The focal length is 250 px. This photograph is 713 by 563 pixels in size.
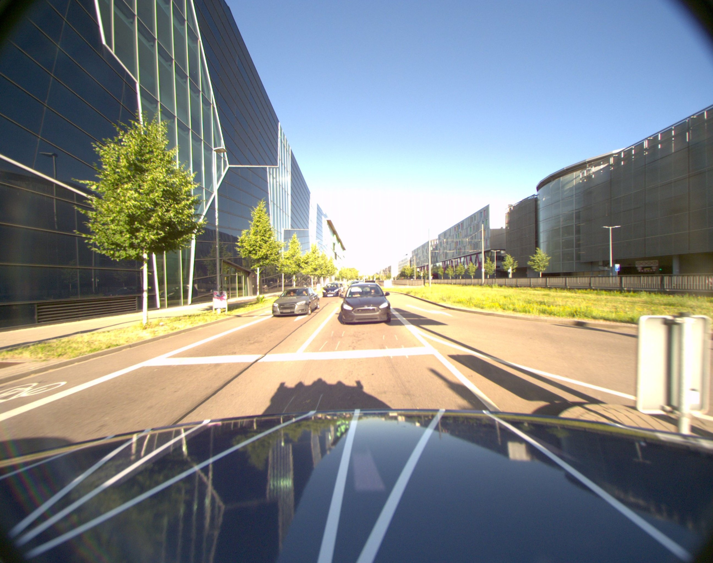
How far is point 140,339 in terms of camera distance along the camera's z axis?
797 cm

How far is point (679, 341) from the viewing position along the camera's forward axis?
624 centimetres

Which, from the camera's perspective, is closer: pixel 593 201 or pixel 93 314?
pixel 93 314

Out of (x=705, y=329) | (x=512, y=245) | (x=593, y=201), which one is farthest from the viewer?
(x=512, y=245)

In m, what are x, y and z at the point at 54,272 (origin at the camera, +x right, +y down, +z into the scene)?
(-11.84, -0.48, 9.76)

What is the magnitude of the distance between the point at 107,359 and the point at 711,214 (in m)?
60.8

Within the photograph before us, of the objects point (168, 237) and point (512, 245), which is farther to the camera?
point (512, 245)

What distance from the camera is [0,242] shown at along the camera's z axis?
328 inches

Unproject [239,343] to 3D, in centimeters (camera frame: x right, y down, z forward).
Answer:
(-353, 175, 743)

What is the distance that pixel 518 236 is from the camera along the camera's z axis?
72549mm

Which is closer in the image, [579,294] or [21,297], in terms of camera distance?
[21,297]

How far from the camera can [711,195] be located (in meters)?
32.4

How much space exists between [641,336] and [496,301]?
7.82 metres

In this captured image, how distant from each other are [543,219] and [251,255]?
70762 mm

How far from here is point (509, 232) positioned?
77.9 meters

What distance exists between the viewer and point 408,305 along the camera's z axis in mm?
15868

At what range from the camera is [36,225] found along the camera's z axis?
919cm

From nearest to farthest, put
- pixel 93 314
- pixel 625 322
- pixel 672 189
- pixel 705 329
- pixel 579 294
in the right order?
pixel 705 329 → pixel 625 322 → pixel 93 314 → pixel 579 294 → pixel 672 189

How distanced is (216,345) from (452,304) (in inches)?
482

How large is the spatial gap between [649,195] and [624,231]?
6141mm

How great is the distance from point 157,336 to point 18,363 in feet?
9.27

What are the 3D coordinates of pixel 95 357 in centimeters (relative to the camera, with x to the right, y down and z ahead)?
(-643, 179, 612)

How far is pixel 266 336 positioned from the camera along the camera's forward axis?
833 cm
